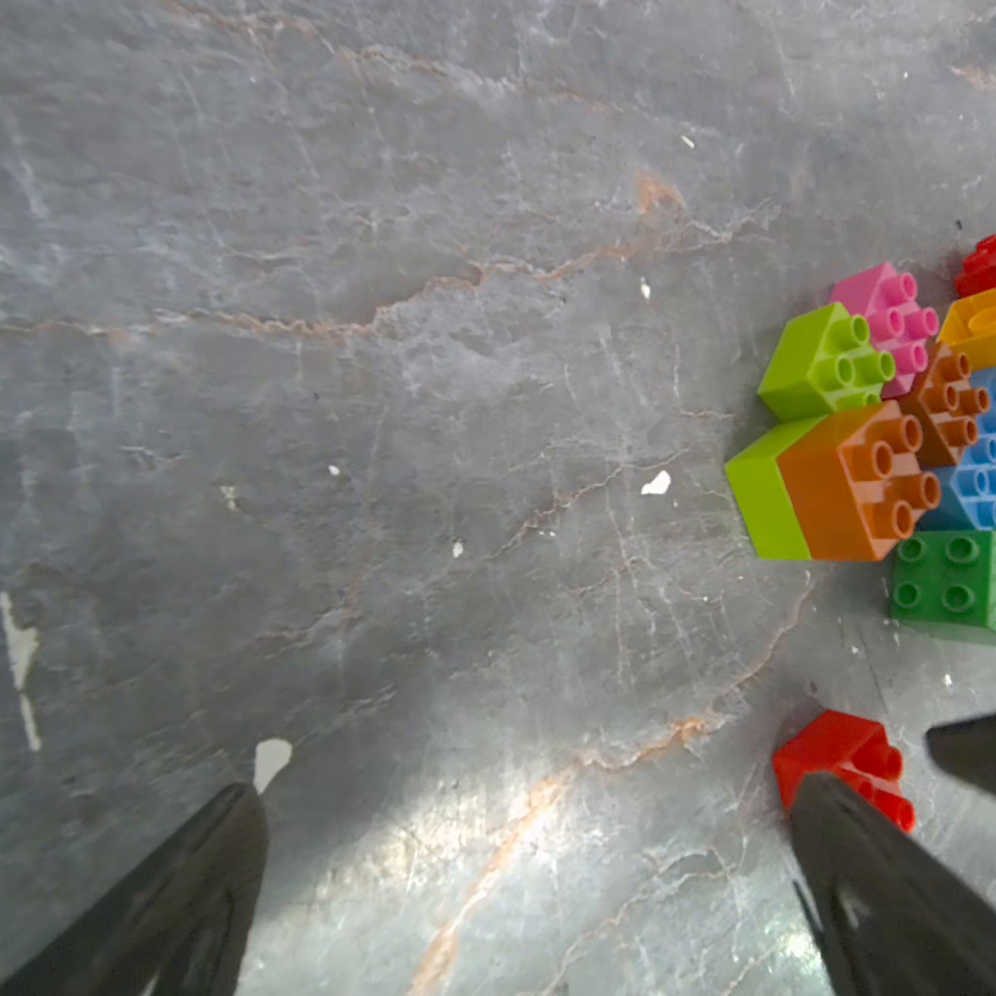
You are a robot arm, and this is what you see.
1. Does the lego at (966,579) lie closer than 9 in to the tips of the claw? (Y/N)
Y
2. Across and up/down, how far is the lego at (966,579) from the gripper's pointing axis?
6.1 in to the right, 1.2 in down
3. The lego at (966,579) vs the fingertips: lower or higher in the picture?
higher
